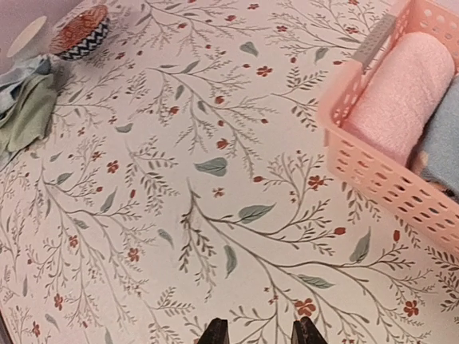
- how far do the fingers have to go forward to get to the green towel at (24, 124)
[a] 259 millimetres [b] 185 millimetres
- a
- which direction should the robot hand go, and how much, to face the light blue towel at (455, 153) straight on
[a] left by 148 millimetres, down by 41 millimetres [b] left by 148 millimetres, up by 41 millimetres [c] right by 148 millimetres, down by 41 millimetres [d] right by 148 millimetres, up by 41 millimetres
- d
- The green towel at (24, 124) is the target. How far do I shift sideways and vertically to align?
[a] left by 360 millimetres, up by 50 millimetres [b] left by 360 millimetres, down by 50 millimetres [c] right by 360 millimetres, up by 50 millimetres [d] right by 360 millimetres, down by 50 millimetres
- a
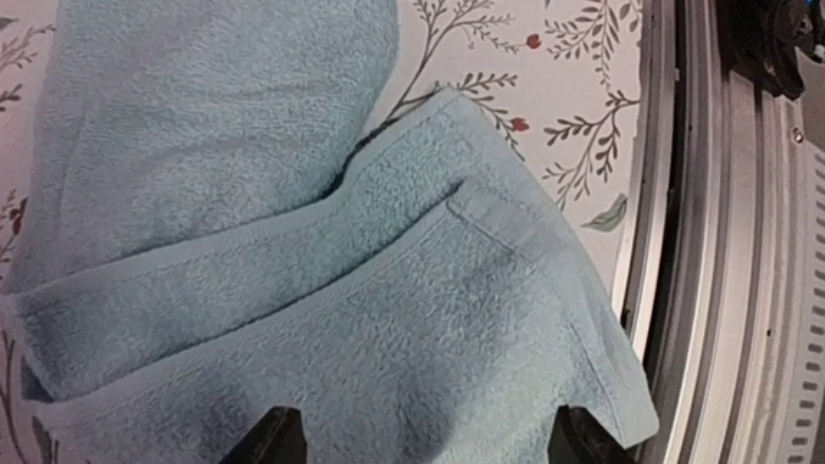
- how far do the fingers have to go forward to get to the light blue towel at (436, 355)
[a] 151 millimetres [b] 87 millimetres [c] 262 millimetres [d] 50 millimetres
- d
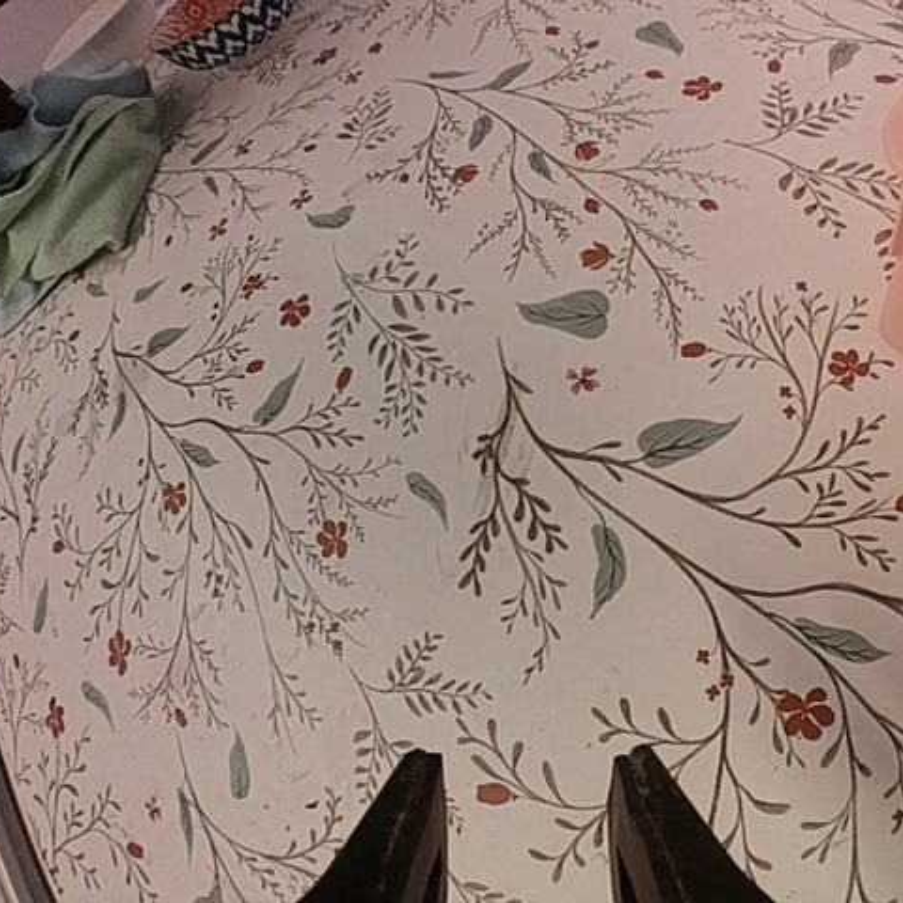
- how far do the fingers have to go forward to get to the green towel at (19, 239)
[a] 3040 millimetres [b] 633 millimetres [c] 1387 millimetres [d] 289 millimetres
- d
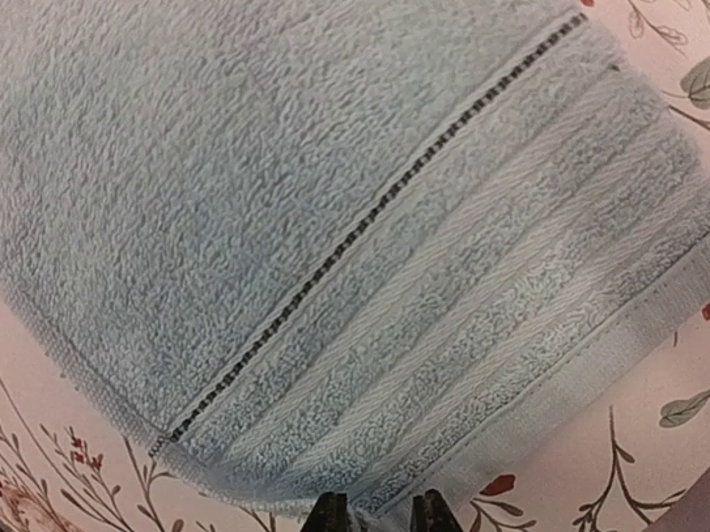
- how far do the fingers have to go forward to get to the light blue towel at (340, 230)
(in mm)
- 31 millimetres
